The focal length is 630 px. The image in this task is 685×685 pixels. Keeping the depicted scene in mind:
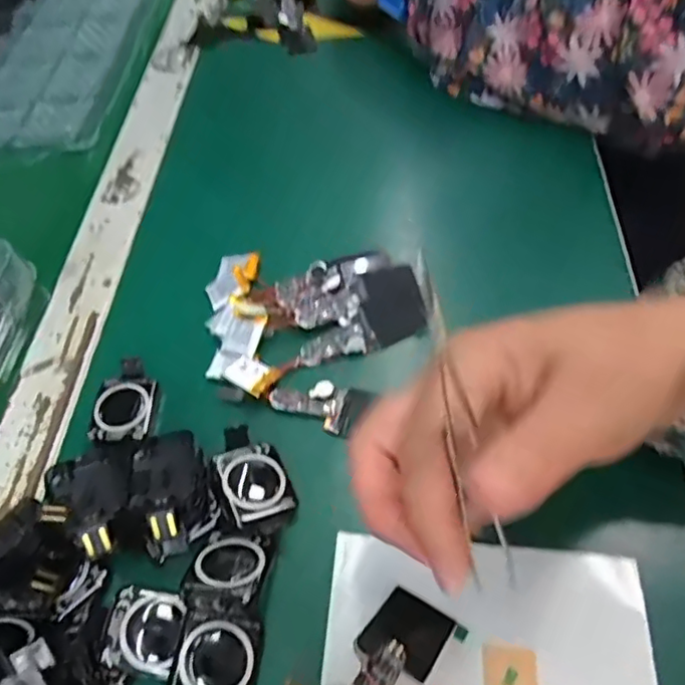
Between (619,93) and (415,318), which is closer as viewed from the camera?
(415,318)

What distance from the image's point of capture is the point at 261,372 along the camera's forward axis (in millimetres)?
326

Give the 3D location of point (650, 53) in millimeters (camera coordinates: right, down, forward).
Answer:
(176, -165, 372)

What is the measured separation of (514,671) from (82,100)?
51.9 cm

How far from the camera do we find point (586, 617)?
250 mm

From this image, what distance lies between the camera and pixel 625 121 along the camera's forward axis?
0.41m

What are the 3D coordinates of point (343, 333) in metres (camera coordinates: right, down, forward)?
(0.000, -0.004, 0.339)

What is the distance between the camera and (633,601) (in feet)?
0.83

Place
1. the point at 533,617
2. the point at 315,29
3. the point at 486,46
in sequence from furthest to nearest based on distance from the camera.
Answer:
1. the point at 315,29
2. the point at 486,46
3. the point at 533,617

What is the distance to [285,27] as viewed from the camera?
55.1cm

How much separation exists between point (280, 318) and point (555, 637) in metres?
0.20

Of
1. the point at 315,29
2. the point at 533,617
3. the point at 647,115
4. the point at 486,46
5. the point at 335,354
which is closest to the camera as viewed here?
the point at 533,617

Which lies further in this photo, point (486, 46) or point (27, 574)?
point (486, 46)

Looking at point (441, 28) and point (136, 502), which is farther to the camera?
point (441, 28)

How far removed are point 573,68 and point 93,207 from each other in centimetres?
33.0

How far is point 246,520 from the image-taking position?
0.28 m

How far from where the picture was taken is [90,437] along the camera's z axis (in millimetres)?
310

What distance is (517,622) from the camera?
0.25 m

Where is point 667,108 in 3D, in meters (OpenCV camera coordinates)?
(0.194, -0.140, 0.389)

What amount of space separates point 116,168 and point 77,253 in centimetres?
8.7

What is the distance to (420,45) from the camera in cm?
48.5

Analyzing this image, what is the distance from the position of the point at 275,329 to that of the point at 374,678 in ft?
0.61

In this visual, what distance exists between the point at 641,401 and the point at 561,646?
4.34 inches
